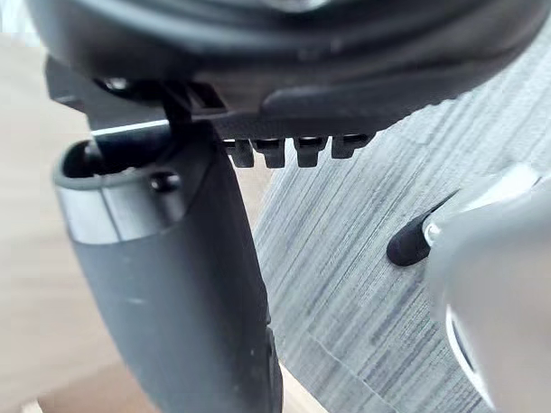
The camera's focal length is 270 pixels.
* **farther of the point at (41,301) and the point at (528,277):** The point at (41,301)
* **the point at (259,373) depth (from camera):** 3.0 inches
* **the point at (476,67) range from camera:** 2.1 inches
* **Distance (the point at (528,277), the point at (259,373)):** 6.3 inches
